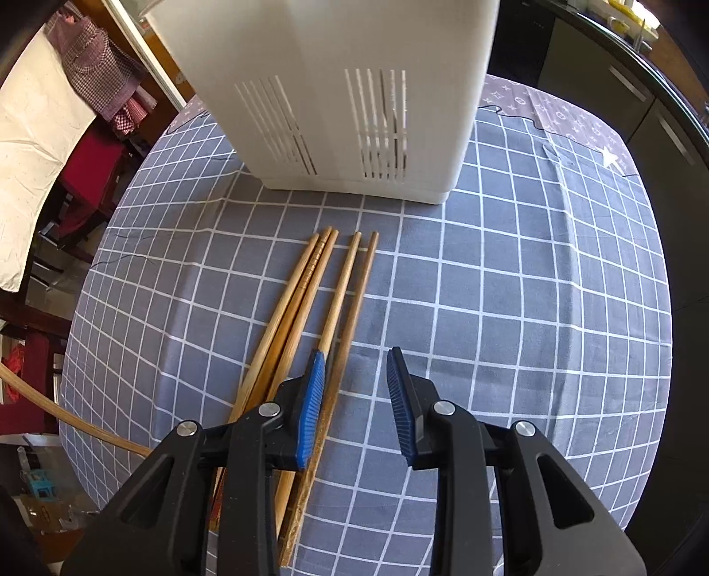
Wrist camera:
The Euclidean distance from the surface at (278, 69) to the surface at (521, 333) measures 0.178 meters.
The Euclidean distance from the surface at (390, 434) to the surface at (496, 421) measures 0.059 meters.
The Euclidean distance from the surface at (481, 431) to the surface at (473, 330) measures 0.076 meters.
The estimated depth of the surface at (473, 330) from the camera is 0.138 meters.
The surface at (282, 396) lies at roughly 0.089 meters from the camera.
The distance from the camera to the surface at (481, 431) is 0.069 meters.
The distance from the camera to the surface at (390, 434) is 0.128 meters.
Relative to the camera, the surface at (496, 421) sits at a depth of 0.122 meters.
